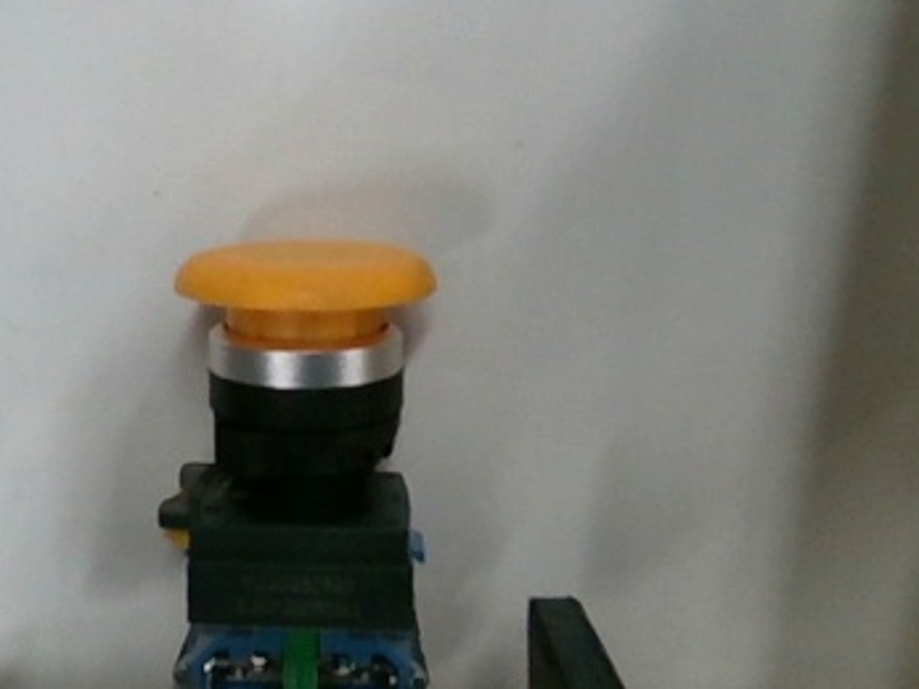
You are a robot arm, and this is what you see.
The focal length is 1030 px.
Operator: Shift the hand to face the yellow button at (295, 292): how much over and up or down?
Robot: Right by 0.006 m, up by 0.055 m
